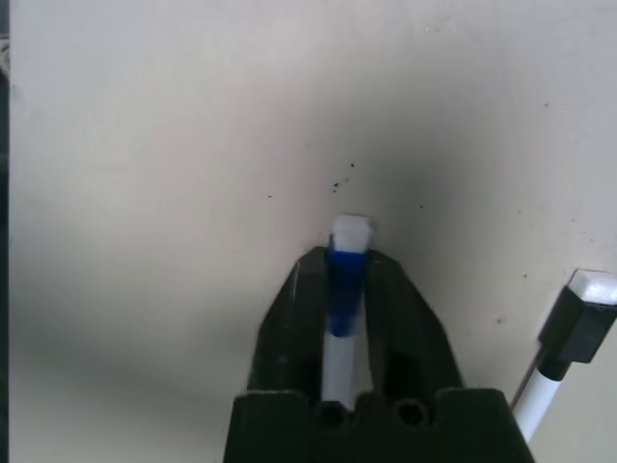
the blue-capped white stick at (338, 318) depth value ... 12.6 centimetres
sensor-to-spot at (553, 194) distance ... 10.7 centimetres
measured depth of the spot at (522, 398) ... 14.1 centimetres
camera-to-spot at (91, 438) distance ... 15.9 centimetres
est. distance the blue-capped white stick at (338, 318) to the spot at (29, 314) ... 10.8 centimetres
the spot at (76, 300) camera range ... 12.9 centimetres
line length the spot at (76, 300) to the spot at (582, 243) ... 16.3 centimetres
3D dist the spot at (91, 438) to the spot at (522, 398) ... 17.4 centimetres
